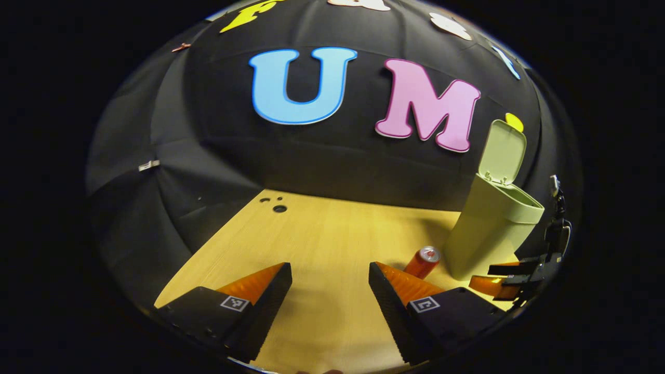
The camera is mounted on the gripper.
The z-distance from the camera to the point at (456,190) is 565 mm.
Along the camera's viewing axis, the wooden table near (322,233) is 514 mm out.
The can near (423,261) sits 285 mm from the camera.
